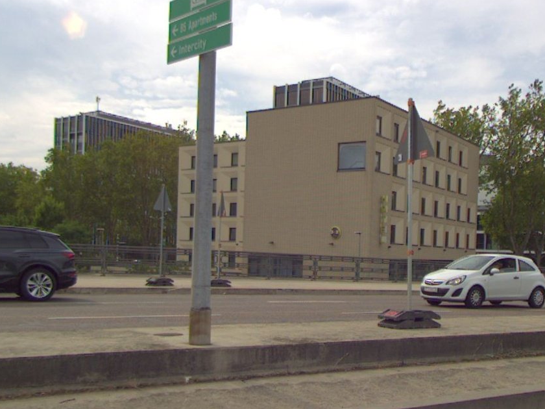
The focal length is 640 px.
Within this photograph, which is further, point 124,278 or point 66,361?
point 124,278

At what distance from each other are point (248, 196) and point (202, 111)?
51367 mm

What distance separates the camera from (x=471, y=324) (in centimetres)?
859

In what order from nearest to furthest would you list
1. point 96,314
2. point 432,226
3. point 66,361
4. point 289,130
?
point 66,361, point 96,314, point 289,130, point 432,226

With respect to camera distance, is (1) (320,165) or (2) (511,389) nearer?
(2) (511,389)

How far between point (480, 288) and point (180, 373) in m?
12.8

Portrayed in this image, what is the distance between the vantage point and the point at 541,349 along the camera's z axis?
8192mm

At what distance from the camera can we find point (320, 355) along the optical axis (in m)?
6.69

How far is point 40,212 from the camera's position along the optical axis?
252 feet

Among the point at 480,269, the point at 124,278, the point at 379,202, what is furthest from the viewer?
the point at 379,202

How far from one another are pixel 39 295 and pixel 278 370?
34.6 feet

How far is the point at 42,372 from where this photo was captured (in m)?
5.32

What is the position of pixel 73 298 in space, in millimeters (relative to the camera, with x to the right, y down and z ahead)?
(-4510, 2066, 14504)

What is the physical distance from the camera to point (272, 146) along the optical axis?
2221 inches

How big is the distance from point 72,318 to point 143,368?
514cm

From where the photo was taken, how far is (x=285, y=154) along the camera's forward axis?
55.6 metres

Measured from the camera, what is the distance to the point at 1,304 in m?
12.7

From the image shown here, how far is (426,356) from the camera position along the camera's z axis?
24.2 feet

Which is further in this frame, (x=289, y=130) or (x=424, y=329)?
(x=289, y=130)

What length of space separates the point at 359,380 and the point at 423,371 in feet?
3.00

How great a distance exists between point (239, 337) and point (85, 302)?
295 inches

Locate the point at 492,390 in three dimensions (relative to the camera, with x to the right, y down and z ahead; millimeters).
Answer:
(2160, 1747, 6097)

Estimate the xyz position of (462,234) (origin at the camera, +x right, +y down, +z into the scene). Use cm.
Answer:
(2049, 304, 6852)
